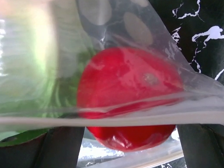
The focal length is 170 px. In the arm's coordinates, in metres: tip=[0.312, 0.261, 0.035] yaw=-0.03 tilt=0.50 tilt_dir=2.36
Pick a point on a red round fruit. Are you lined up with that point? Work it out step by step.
Red round fruit: pixel (126, 84)
Spot straight below the gripper: (130, 108)
Gap right in the picture ≈ 0.006 m (measured parallel to the ground, though from here the point appears left of the landing spot)
Gap up in the picture ≈ 0.034 m
Picture right, in the arm's axes = (cos(yaw), sin(yaw)) = (cos(-0.03), sin(-0.03)) = (1.000, -0.030)
Picture up, in the arm's axes = (-sin(yaw), cos(yaw)) = (0.030, 1.000)
Move = gap right × picture right + gap up × picture up = 0.006 × (1.000, -0.030) + 0.034 × (0.030, 1.000) = (0.007, 0.034) m
Goal = tip + move = (0.312, 0.261) + (0.007, 0.034) = (0.319, 0.295) m
Distance to move = √(0.007² + 0.034²) = 0.035 m
Lined up (within 0.02 m)? 0.035 ≥ 0.02, so no
